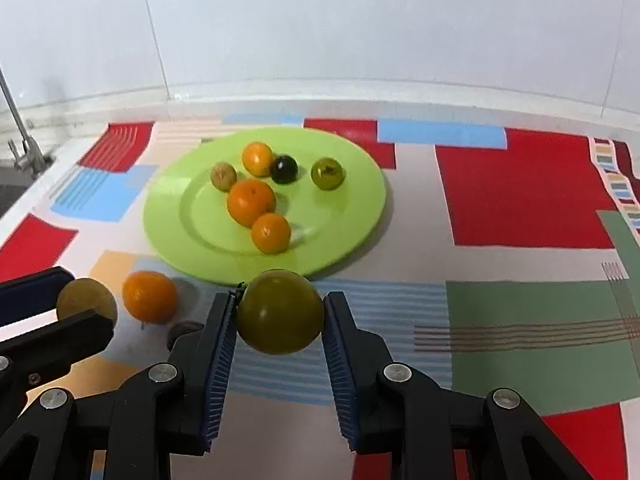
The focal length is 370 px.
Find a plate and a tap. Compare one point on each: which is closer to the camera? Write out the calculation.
Plate: at (190, 230), depth ≈ 31.5 cm
Tap: at (30, 160), depth ≈ 46.7 cm
Depths: 31.5 < 46.7
Closer to the camera: plate
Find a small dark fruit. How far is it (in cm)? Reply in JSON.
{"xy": [284, 171], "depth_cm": 34.6}
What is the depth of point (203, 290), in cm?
27.1
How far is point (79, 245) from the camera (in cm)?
32.7
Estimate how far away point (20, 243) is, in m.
0.325
